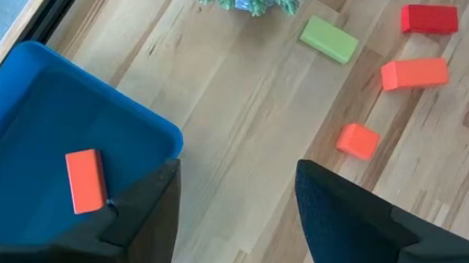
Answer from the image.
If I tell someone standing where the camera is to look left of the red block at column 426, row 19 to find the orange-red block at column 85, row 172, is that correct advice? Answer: yes
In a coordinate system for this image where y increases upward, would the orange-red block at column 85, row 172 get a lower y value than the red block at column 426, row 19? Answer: yes
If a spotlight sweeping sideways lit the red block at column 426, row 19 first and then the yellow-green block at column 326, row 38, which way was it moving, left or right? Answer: left
